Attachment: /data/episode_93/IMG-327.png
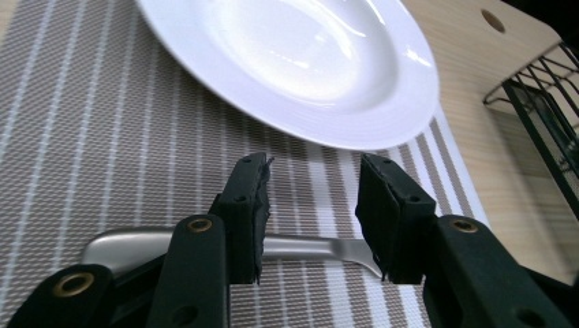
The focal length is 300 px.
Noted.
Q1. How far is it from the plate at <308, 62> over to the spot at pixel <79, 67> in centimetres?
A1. 13.6 centimeters

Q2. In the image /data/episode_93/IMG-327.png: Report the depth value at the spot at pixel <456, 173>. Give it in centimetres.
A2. 23.4 centimeters

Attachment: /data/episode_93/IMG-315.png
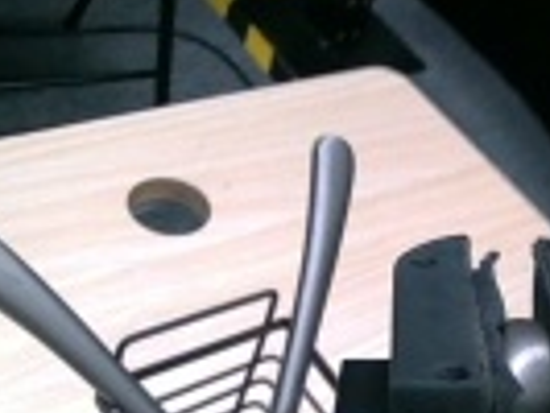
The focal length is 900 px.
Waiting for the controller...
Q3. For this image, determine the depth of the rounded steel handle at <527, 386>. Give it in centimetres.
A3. 8.9 centimeters

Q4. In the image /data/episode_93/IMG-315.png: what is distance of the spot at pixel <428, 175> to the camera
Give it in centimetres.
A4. 64.2 centimeters

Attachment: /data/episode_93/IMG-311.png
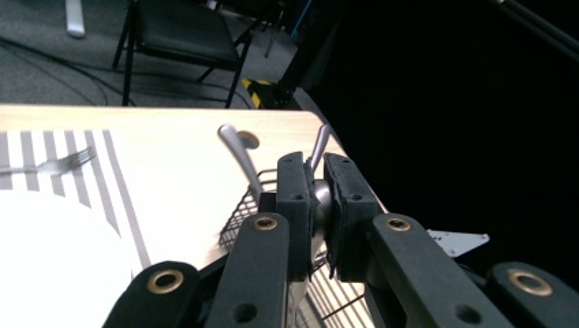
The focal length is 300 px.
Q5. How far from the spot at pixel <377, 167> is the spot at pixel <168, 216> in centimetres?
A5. 123.0 centimeters

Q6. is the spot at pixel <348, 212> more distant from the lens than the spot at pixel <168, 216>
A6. nope

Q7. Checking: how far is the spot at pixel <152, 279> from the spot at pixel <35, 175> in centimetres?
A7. 40.9 centimeters

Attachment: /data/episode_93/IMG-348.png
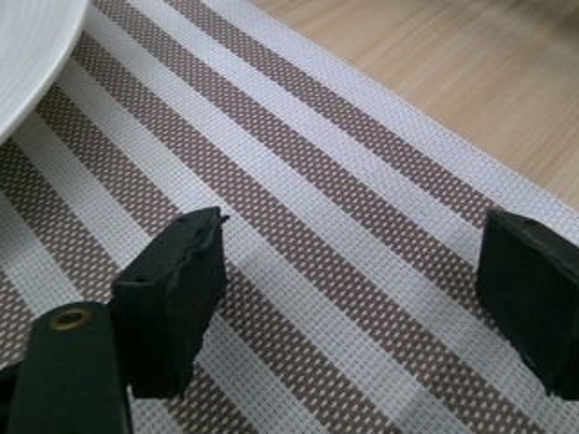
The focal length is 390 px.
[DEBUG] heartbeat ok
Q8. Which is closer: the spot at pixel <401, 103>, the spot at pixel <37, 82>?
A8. the spot at pixel <37, 82>

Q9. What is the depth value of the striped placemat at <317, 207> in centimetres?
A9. 11.7 centimeters

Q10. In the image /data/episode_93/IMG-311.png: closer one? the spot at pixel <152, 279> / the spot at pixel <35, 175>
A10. the spot at pixel <152, 279>

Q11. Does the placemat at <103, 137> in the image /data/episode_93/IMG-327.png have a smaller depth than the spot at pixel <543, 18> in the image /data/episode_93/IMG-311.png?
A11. yep

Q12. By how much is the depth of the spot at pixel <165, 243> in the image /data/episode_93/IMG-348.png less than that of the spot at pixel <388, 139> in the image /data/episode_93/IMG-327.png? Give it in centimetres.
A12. 8.8 centimeters

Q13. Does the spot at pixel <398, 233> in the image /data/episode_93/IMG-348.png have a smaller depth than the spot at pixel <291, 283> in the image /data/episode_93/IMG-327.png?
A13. yep

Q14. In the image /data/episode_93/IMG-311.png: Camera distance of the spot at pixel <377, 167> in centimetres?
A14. 147.4 centimeters

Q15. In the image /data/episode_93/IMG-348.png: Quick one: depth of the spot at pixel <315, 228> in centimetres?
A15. 11.3 centimeters

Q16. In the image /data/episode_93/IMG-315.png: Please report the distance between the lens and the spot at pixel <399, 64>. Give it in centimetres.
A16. 180.4 centimeters

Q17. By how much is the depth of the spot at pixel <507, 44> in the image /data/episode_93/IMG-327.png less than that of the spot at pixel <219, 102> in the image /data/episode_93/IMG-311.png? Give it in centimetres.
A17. 120.8 centimeters

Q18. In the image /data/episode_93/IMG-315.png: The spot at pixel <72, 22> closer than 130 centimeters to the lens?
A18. nope

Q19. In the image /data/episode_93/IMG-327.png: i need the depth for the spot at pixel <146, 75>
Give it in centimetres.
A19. 15.8 centimeters

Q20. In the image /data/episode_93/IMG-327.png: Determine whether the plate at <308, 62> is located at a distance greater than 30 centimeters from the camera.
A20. nope

